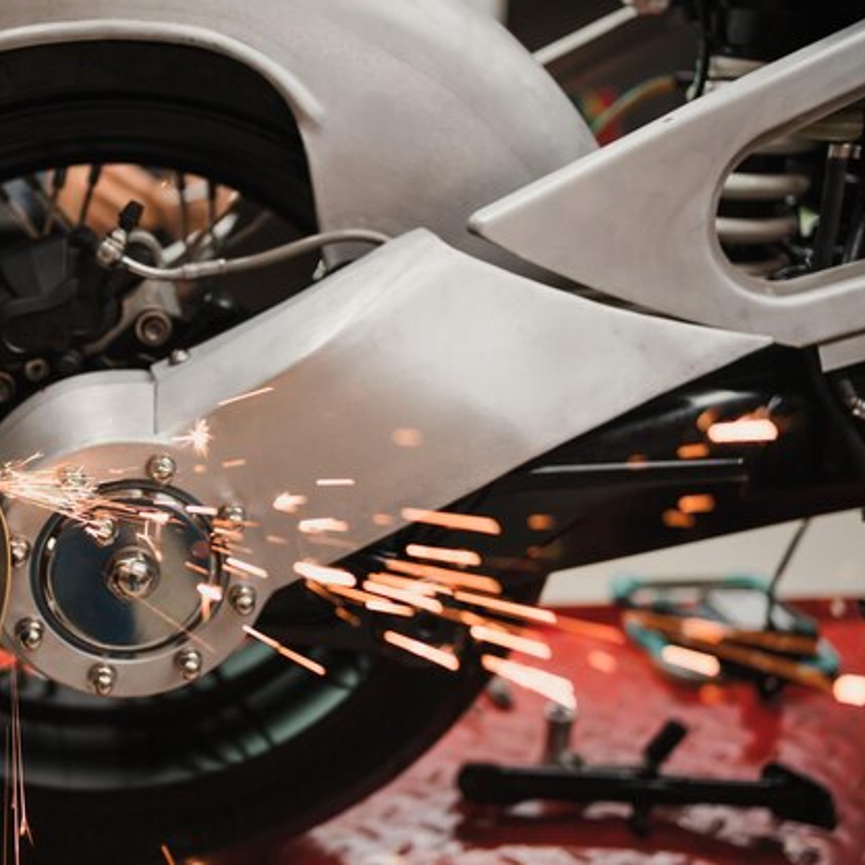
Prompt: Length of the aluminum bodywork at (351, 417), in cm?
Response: Approx. 44.9 centimetres.

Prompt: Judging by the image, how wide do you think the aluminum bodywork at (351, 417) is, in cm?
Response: Approx. 14.8 centimetres.

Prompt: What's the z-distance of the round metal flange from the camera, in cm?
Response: Approx. 103.6 centimetres.

